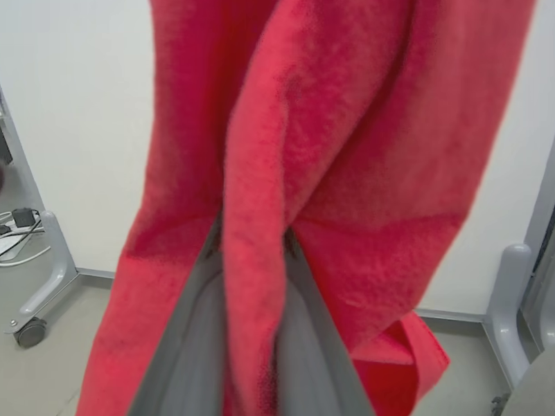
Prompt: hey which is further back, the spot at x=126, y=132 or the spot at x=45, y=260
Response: spot at x=45, y=260

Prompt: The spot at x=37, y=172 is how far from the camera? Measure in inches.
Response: 28

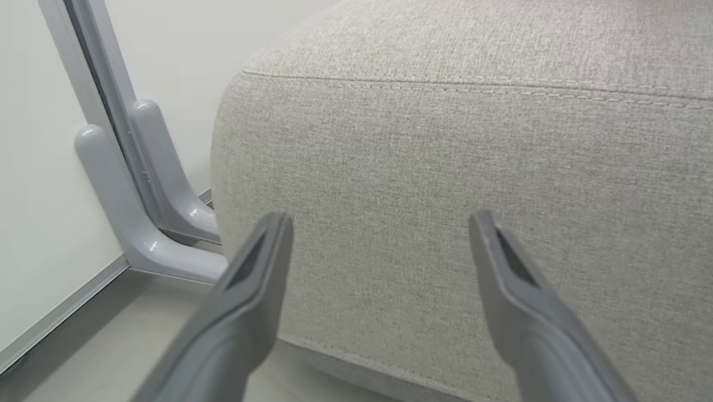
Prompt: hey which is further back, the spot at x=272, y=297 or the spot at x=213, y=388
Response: spot at x=272, y=297

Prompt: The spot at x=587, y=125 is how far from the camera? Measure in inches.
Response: 8

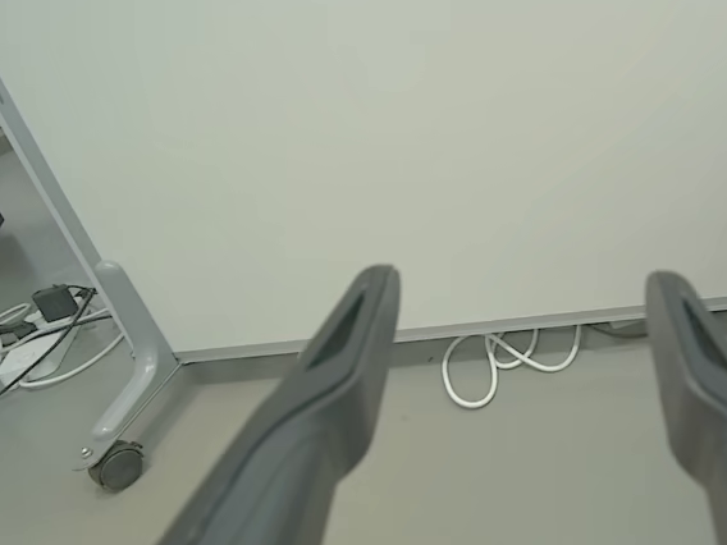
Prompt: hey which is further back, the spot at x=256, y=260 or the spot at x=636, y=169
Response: spot at x=256, y=260

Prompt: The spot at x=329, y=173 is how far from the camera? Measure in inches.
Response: 30

